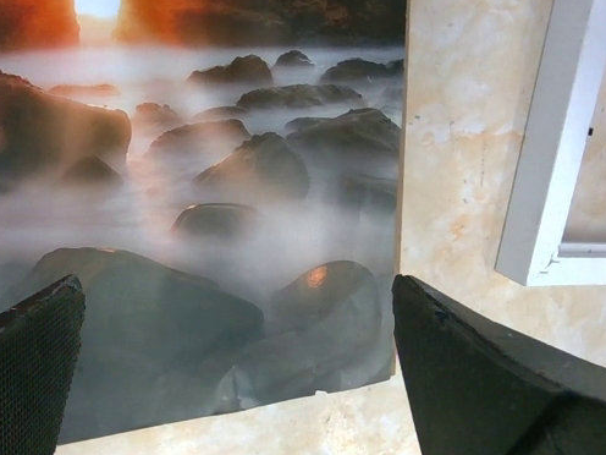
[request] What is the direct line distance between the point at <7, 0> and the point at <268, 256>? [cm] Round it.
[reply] Approx. 17 cm.
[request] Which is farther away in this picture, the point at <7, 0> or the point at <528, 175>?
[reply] The point at <528, 175>.
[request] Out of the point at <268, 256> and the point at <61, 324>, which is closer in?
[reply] The point at <61, 324>.
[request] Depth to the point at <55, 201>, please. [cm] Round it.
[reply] Approx. 23 cm.
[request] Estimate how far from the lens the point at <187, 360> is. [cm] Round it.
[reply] Approx. 27 cm.
